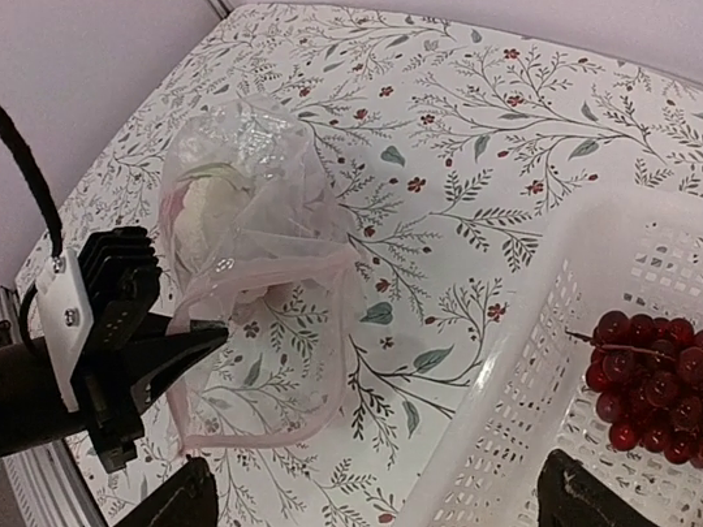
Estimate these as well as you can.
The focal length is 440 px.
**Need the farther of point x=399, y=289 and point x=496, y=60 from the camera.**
point x=496, y=60

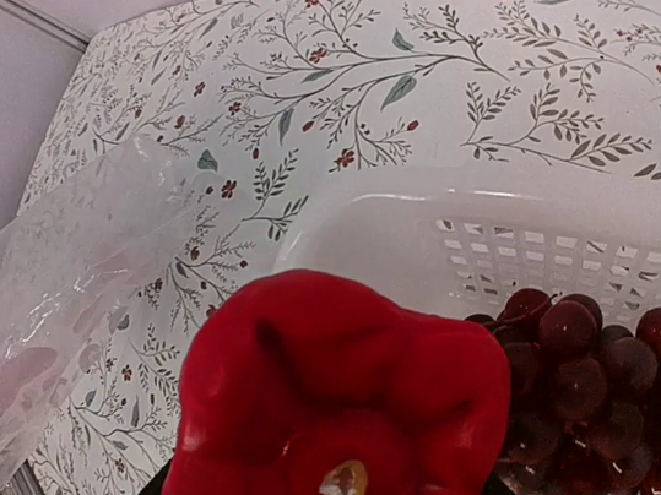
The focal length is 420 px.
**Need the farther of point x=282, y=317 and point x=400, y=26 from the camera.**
point x=400, y=26

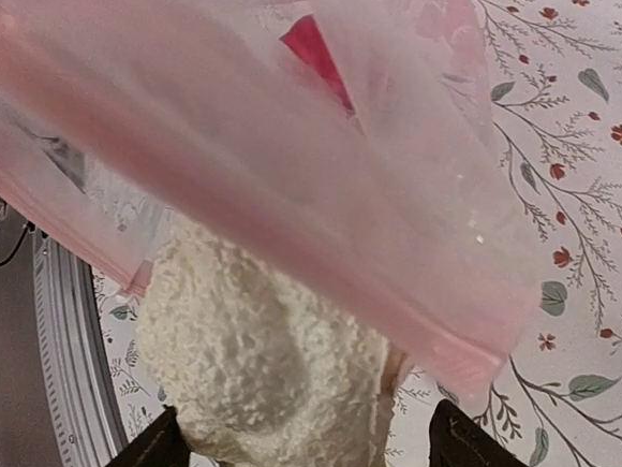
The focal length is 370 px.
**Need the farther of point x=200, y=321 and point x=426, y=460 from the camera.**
point x=426, y=460

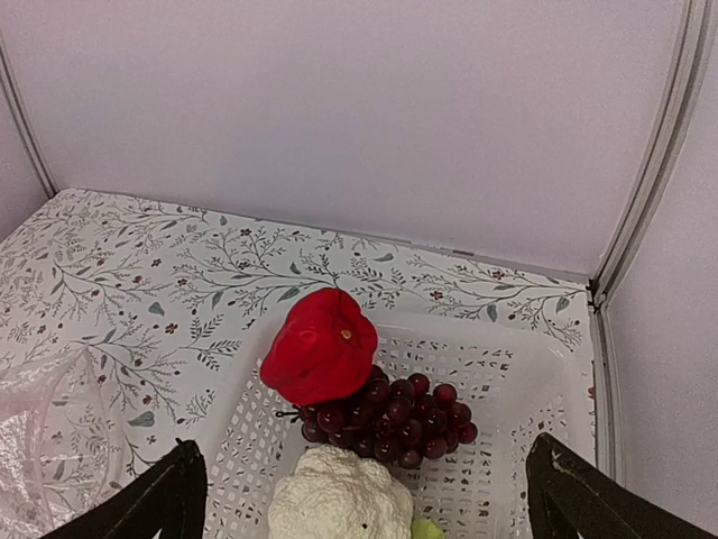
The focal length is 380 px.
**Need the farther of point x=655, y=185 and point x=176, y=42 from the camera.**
point x=176, y=42

